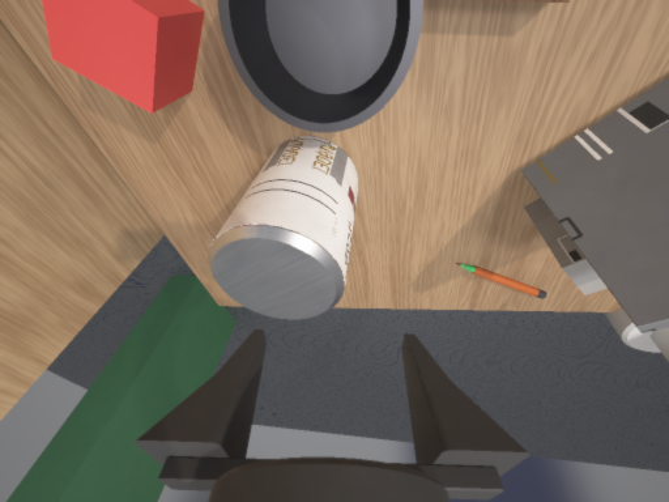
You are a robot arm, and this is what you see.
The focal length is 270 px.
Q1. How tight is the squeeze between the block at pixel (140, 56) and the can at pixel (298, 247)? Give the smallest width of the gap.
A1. 0.065 m

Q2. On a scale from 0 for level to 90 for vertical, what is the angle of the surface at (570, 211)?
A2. 74 degrees

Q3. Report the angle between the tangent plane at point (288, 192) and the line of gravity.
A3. 0 degrees

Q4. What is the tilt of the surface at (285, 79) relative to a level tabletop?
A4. 81 degrees

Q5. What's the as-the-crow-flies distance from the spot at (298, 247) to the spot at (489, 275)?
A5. 0.215 m

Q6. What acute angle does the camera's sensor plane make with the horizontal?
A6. 45 degrees

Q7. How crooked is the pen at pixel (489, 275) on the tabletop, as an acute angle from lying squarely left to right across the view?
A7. 19 degrees

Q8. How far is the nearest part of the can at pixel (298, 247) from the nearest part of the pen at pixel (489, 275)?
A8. 0.117 m

